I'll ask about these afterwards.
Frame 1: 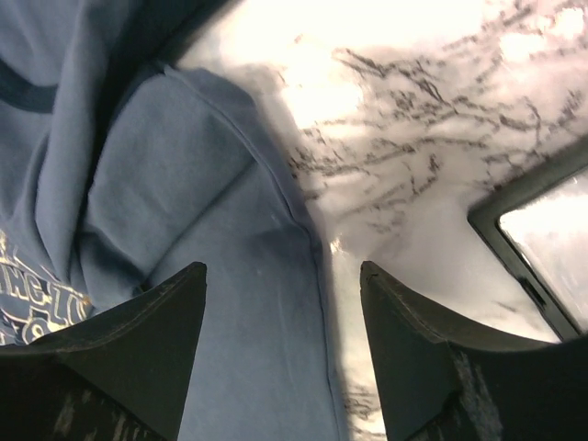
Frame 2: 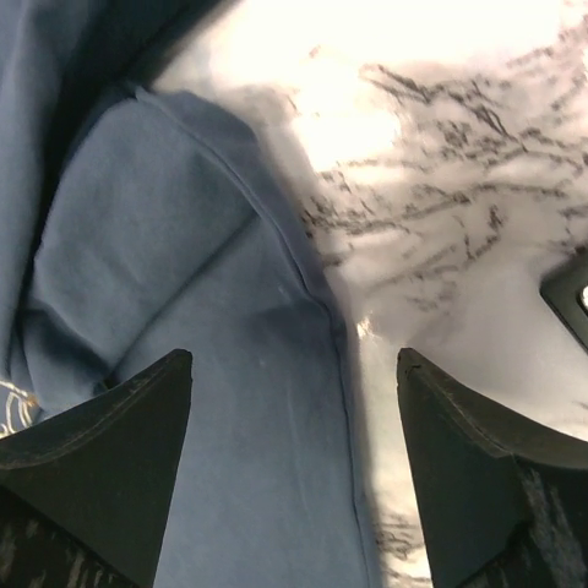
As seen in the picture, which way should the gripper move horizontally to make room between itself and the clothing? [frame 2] Right.
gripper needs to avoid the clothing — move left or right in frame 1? Right.
